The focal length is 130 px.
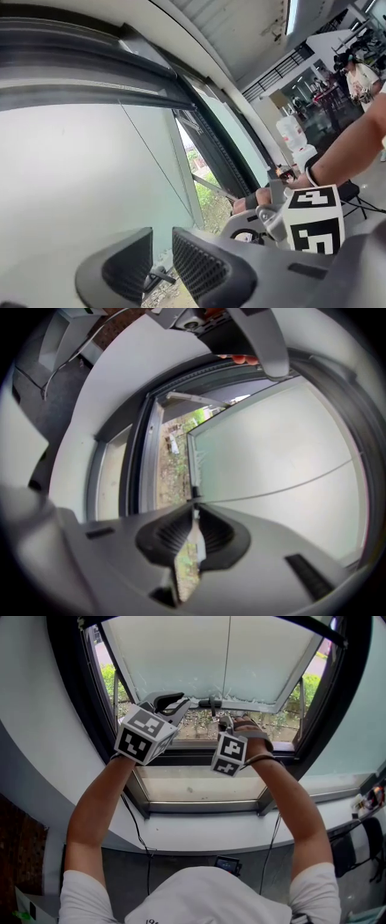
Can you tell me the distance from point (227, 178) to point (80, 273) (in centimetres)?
60.7

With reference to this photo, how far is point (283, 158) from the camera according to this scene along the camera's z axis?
2.752m

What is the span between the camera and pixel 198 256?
73 millimetres

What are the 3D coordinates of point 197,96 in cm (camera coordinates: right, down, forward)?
(2.9, -27.6, 62.5)

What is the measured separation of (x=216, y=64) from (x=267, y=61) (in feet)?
8.393

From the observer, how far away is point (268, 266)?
50mm

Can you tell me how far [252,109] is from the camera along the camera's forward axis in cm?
289.2

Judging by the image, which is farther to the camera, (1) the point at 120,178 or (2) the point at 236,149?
(2) the point at 236,149

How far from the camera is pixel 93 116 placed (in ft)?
1.080

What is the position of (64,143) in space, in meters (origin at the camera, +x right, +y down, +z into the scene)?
(-0.326, -0.034, 0.242)

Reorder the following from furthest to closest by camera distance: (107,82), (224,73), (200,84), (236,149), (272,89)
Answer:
(272,89) > (224,73) > (200,84) > (236,149) > (107,82)

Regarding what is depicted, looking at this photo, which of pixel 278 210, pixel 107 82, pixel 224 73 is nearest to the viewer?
pixel 278 210

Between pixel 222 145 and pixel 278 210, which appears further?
pixel 222 145

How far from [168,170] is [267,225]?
495mm

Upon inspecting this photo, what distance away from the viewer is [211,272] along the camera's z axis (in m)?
0.062

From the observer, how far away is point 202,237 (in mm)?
85

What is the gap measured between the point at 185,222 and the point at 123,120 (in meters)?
0.544

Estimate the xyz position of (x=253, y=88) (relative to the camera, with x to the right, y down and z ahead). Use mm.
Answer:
(1913, -1988, 3869)

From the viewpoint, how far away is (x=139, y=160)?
0.462 meters

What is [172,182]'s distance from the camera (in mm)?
598

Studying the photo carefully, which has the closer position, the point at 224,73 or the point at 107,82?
the point at 107,82

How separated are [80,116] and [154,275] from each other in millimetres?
574

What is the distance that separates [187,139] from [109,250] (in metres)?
0.638
